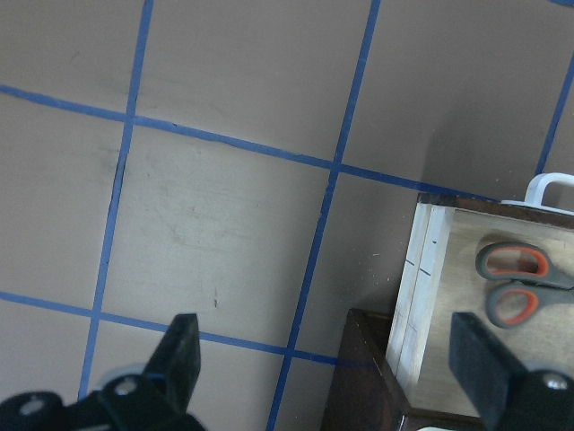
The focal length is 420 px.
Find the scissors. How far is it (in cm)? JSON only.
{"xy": [539, 285], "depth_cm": 39.2}
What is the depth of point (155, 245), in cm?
49.0
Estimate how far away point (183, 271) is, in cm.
49.6
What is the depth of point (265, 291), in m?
0.505
